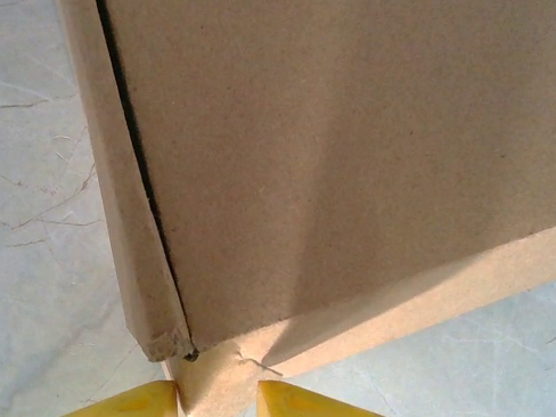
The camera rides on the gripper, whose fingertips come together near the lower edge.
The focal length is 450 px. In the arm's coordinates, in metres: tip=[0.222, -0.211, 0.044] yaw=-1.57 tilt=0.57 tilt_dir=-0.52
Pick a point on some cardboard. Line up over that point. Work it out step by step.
Cardboard: at (340, 146)
Where the gripper would land: (217, 405)
Offset right in the image ≈ 0.014 m
Offset up in the image ≈ 0.049 m
Image right, in the arm's axes = (cos(yaw), sin(yaw)) = (cos(-1.57), sin(-1.57)) = (0.001, -1.000)
Image up, in the arm's axes = (-sin(yaw), cos(yaw)) = (1.000, 0.001)
Move = offset right × image right + offset up × image up = 0.014 × (0.001, -1.000) + 0.049 × (1.000, 0.001) = (0.049, -0.014) m
Goal = tip + move = (0.222, -0.211) + (0.049, -0.014) = (0.271, -0.225) m
Distance to move = √(0.049² + (-0.014)²) = 0.051 m
Already lined up (within 0.02 m)? 0.051 ≥ 0.02, so no
